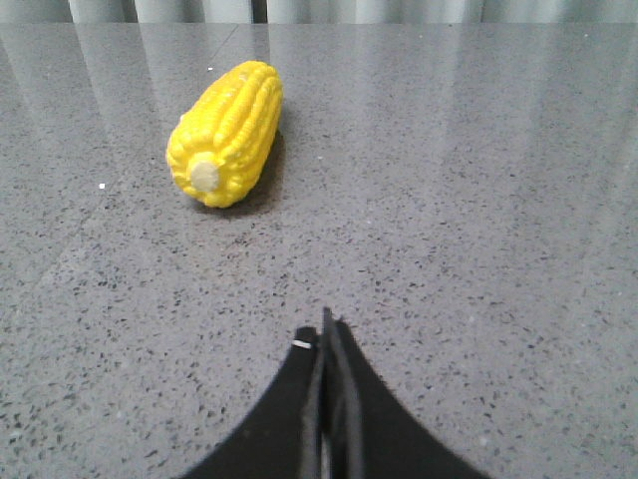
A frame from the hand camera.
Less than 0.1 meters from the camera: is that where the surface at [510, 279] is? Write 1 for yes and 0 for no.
0

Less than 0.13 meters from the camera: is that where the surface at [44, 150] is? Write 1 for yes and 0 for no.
0

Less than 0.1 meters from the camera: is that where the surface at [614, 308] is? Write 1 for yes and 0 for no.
0

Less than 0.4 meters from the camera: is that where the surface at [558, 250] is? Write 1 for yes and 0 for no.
1

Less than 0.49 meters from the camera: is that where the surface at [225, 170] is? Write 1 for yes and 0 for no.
1

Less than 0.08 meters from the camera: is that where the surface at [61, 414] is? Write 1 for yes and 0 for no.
0

